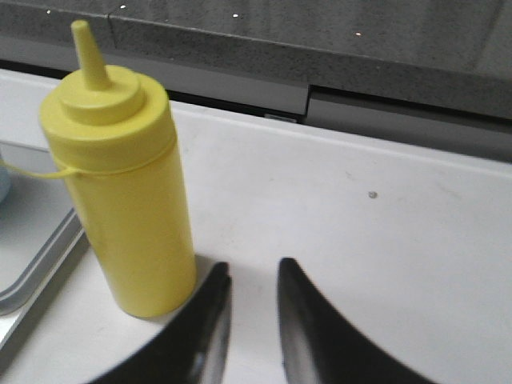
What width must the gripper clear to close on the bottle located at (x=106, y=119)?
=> roughly 57 mm
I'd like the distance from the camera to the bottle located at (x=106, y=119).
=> roughly 174 mm
